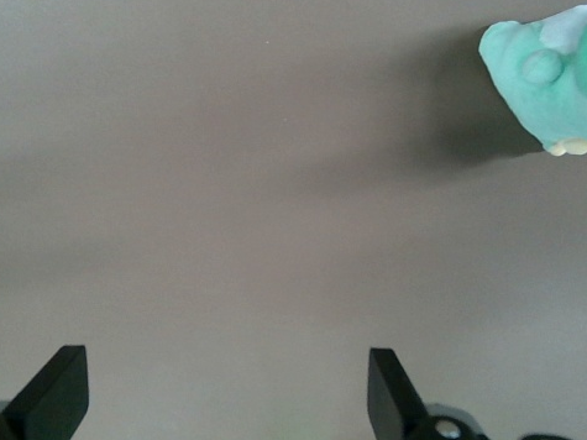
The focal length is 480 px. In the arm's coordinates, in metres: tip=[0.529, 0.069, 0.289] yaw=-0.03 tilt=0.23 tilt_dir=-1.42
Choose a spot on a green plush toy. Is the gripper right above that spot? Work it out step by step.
Green plush toy: at (572, 72)
Spot straight below the gripper: (234, 142)
Gap right in the image: about 0.232 m
Gap up in the image: about 0.073 m
Image right, in the arm's axes = (cos(yaw), sin(yaw)) = (cos(-0.03), sin(-0.03)) = (1.000, -0.030)
Image up, in the arm's axes = (-sin(yaw), cos(yaw)) = (0.030, 1.000)
Move = gap right * image right + gap up * image up = 0.232 * (1.000, -0.030) + 0.073 * (0.030, 1.000) = (0.234, 0.066) m
New position = tip + move = (0.529, 0.069) + (0.234, 0.066) = (0.763, 0.135) m
Length of the move = sqrt(0.234^2 + 0.066^2) = 0.243 m
Lined up (within 0.02 m)? 0.243 >= 0.02, so no
